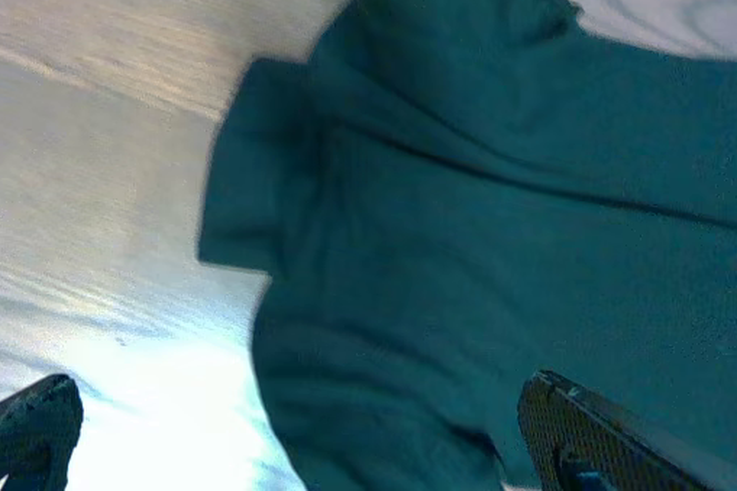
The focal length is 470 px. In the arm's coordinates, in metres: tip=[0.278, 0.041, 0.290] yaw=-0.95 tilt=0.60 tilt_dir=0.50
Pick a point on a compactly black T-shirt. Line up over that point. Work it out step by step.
Compactly black T-shirt: pixel (487, 177)
Going straight down, the gripper lands at: (268, 321)
Offset right in the picture ≈ 0.192 m
Offset up in the picture ≈ 0.129 m
Picture right, in the arm's axes = (cos(yaw), sin(yaw)) = (cos(-0.95), sin(-0.95)) = (0.582, -0.813)
Picture up, in the arm's axes = (-sin(yaw), cos(yaw)) = (0.813, 0.582)
Move = offset right × picture right + offset up × picture up = 0.192 × (0.582, -0.813) + 0.129 × (0.813, 0.582) = (0.217, -0.081) m
Target = tip + move = (0.278, 0.041) + (0.217, -0.081) = (0.495, -0.040) m
Length of the move = √(0.217² + (-0.081)²) = 0.232 m
Lined up to begin with (within 0.02 m)? 0.232 ≥ 0.02, so no
